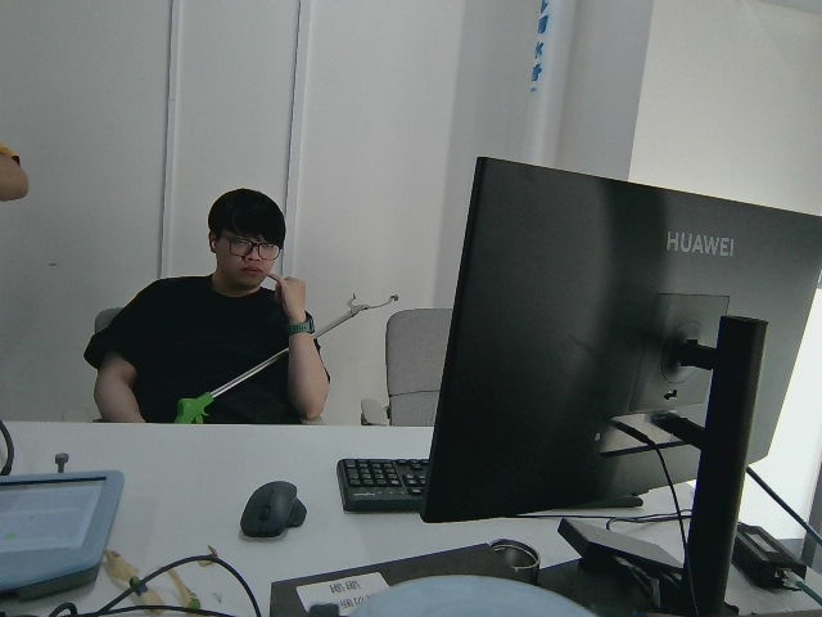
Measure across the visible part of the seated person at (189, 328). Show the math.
Actual span ≈ 56.1 cm
Opposite edges: (85, 356), (305, 298)
Apparent span = √((305 − 85)² + (356 − 298)²) = 228 px
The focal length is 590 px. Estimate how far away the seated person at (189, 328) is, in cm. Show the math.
Distance = focal length × actual span / apparent span = 590 × 56.1 / 228 = 145.2 cm
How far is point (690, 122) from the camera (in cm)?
176.2
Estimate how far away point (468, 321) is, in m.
0.48
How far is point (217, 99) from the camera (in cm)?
208.8
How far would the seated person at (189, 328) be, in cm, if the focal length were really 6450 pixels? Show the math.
Distance = focal length × actual span / apparent span = 6450 × 56.1 / 228 = 1587.0 cm
